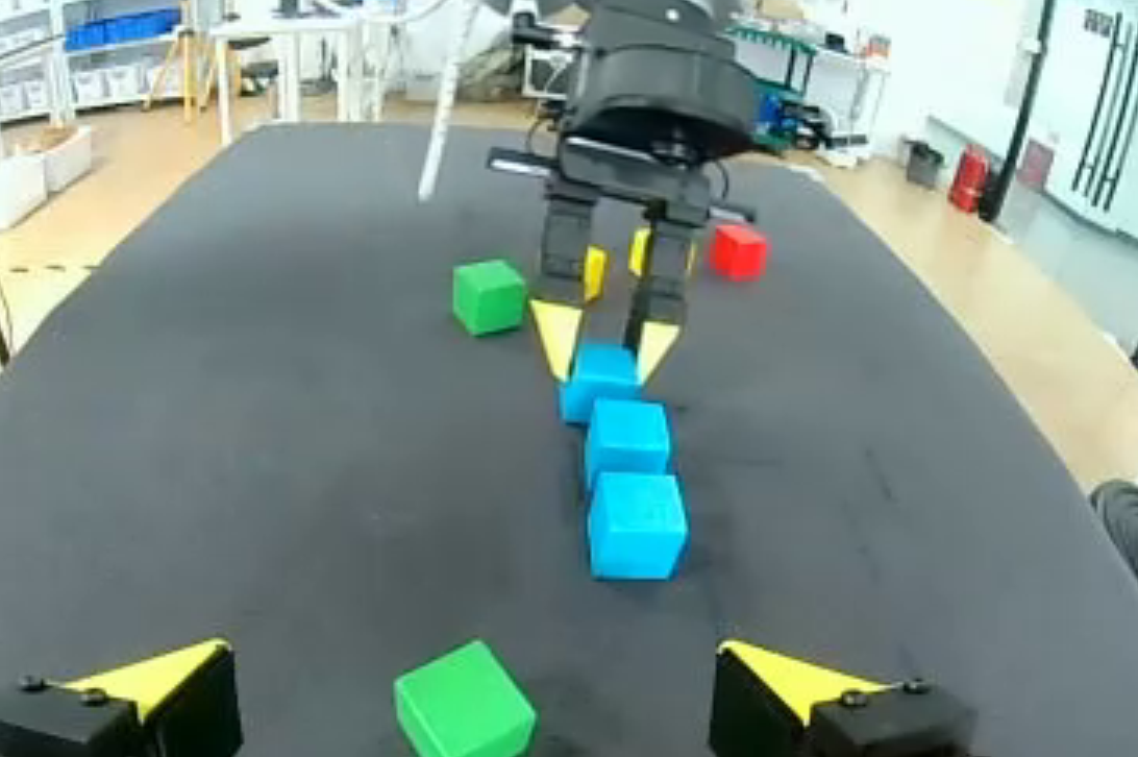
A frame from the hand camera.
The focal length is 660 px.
Input: If this photo were rotated a quarter turn clockwise, would the small blue cube at (636, 508) end up above or below the green cube at (461, 708)?
Output: below
Input: Suppose a pointer is wrongly resting on the green cube at (461, 708) instead of the small blue cube at (636, 508). To fix it, should it slide right or left in the picture?
Output: right
Input: With a dark bar growing down from the image's top, would the small blue cube at (636, 508) stay uncovered longer than the green cube at (461, 708)?
Output: no
